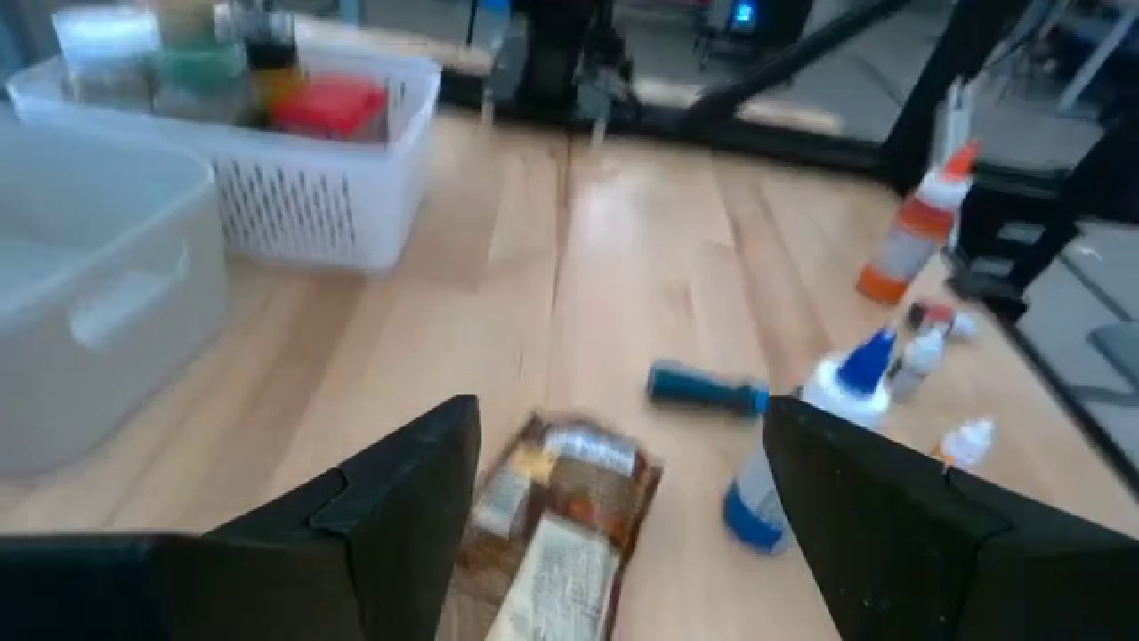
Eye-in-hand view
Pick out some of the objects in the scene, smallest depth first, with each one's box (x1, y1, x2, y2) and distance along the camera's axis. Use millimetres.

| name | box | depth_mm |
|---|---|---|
| white glue bottle | [801, 328, 895, 431] | 205 |
| white plastic basket | [0, 121, 226, 474] | 219 |
| brown snack bag | [438, 415, 662, 641] | 231 |
| small white bottle | [933, 418, 995, 470] | 278 |
| white plastic basket | [9, 46, 441, 272] | 307 |
| dark teal cylinder | [646, 361, 767, 417] | 307 |
| red lid container | [271, 77, 388, 141] | 325 |
| small white bottle | [886, 324, 947, 401] | 333 |
| orange glue bottle | [856, 142, 979, 304] | 385 |

